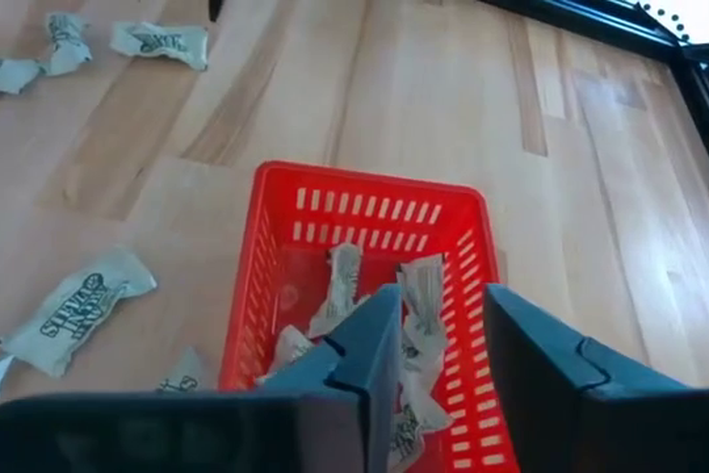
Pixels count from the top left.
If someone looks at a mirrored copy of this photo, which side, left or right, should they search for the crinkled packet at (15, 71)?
Right
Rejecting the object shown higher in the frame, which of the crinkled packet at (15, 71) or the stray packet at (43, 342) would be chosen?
The stray packet
